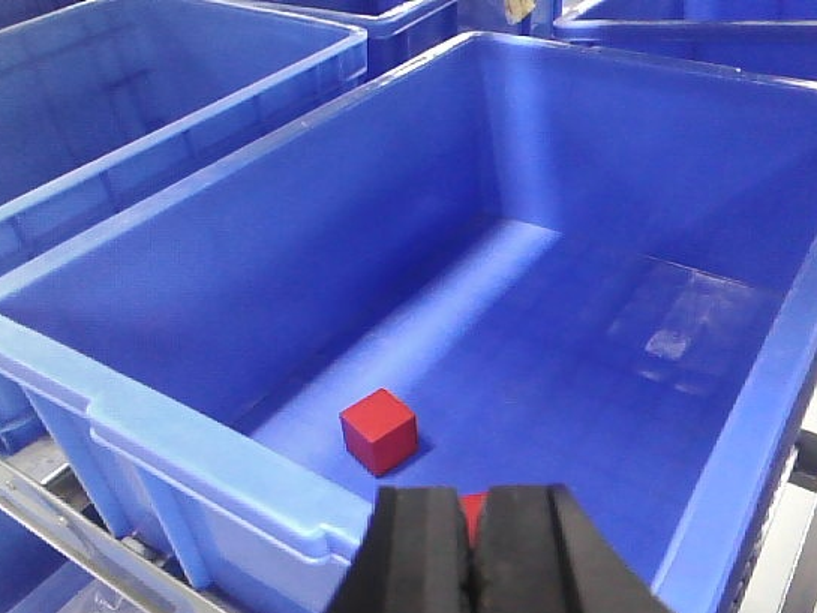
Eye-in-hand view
1. how wide the red cube at (381,438) is, in inches? Return JSON.
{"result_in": 1.9}
2. Say the depth of the blue crate at (583,251). (in inches) Return JSON.
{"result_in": 26.8}
